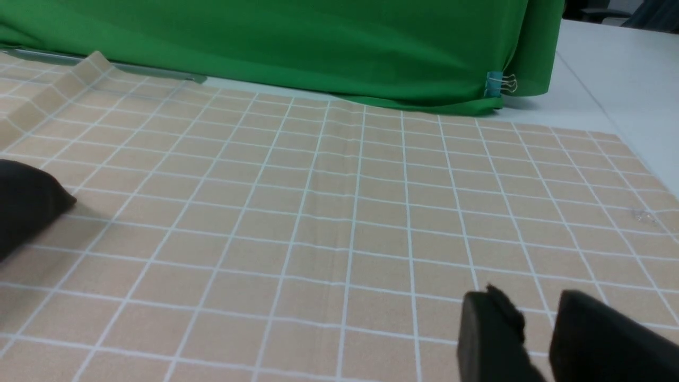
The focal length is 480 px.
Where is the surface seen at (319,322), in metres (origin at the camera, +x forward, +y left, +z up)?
(0.316, 0.019, -0.081)

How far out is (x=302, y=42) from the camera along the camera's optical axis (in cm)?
62.6

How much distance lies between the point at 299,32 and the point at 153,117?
214 millimetres

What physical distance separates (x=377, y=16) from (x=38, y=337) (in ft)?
1.636

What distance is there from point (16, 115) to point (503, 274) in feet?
1.588

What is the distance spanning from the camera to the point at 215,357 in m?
0.286

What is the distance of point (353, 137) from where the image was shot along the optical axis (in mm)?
545

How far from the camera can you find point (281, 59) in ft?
2.103

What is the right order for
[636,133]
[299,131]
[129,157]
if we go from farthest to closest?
[636,133] > [299,131] > [129,157]

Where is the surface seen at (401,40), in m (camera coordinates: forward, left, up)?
(0.620, -0.067, 0.205)

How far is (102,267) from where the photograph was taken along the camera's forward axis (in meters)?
0.339

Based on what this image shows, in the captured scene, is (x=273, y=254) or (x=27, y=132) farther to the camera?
(x=27, y=132)

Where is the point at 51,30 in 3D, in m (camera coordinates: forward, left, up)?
(0.637, 0.393, 0.224)

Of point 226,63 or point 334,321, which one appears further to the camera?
point 226,63

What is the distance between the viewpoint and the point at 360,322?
0.319 metres

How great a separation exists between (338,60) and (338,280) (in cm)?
37.7

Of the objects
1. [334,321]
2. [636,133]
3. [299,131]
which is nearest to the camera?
[334,321]

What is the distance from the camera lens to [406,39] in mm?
619

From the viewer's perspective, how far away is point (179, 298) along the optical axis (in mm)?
322

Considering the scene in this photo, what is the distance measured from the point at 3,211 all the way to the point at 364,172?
0.297 meters

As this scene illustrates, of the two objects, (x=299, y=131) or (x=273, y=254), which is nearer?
(x=273, y=254)

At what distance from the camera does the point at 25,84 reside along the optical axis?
22.30 inches

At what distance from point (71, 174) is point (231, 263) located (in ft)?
0.624
